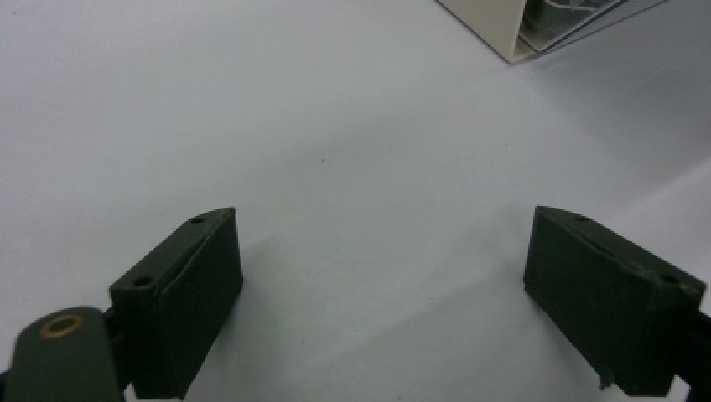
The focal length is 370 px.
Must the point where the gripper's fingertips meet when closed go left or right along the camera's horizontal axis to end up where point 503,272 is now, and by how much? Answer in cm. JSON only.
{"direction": "right", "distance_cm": 4.7}

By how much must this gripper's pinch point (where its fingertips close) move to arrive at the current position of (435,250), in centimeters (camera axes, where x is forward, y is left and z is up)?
(2.9, -2.2, -1.2)

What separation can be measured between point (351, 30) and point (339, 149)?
0.285 ft

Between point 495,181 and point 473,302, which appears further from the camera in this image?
point 495,181

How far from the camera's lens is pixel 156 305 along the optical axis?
0.065 m

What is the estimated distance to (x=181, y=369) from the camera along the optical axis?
0.236ft

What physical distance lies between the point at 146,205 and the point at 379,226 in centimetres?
9.8

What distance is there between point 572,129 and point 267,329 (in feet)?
0.535

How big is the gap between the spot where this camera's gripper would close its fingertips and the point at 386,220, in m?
0.036

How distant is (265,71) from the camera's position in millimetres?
193

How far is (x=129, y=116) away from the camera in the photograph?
177 mm

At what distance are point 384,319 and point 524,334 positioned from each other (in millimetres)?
48

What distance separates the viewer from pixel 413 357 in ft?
0.404

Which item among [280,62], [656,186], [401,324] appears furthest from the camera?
[280,62]

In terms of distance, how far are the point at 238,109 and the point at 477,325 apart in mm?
144

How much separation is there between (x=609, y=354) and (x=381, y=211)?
92 millimetres

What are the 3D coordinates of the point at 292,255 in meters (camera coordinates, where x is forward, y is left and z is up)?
(0.142, 0.025, -0.021)

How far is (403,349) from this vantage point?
0.125 meters

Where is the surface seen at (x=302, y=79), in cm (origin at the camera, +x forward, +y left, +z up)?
(19.0, 2.8, 6.4)

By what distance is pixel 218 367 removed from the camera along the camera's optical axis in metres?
0.111

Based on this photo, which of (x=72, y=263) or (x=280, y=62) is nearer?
(x=72, y=263)

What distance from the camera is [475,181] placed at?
0.521 ft

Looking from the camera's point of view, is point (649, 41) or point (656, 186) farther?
point (649, 41)

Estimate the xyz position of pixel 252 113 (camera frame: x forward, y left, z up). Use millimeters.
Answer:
(178, 51, 43)

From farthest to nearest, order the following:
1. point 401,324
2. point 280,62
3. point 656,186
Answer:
point 280,62, point 656,186, point 401,324

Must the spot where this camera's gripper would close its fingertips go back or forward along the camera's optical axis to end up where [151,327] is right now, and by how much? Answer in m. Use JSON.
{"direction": "back", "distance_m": 0.048}

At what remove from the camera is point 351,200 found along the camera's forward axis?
0.154 meters
